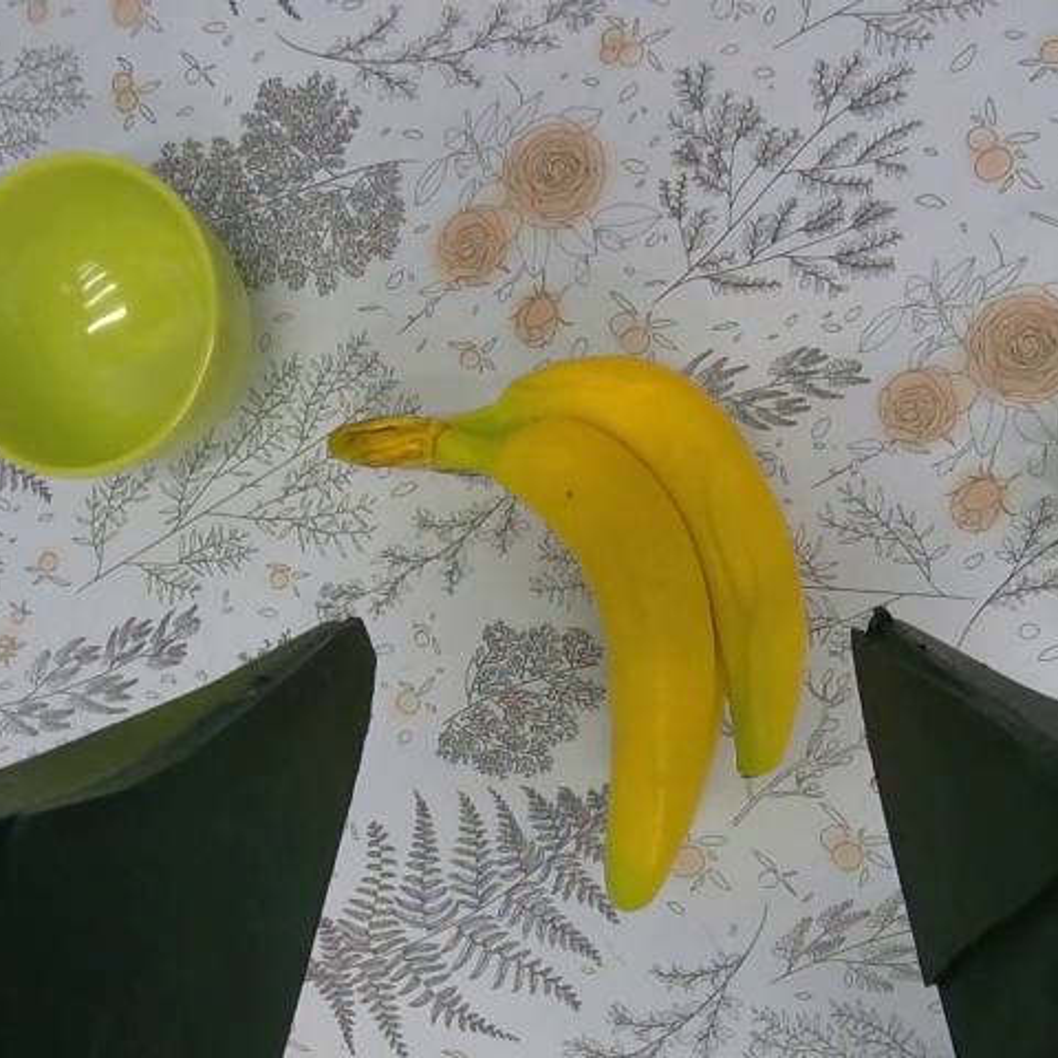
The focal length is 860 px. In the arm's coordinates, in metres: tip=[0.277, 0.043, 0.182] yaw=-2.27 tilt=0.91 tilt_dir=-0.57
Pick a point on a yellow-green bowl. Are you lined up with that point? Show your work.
Yellow-green bowl: at (91, 309)
Going straight down, the gripper lands at: (674, 605)
Offset right in the picture ≈ -0.228 m
Offset up in the picture ≈ 0.110 m
Picture right, in the arm's axes = (cos(yaw), sin(yaw)) = (cos(-2.27), sin(-2.27)) = (-0.644, -0.765)
Picture up, in the arm's axes = (-sin(yaw), cos(yaw)) = (0.765, -0.644)
Move = offset right × picture right + offset up × picture up = -0.228 × (-0.644, -0.765) + 0.110 × (0.765, -0.644) = (0.231, 0.104) m
Target = tip + move = (0.277, 0.043) + (0.231, 0.104) = (0.508, 0.147) m
Length of the move = √(0.231² + 0.104²) = 0.253 m
Lined up (within 0.02 m)? 0.253 ≥ 0.02, so no
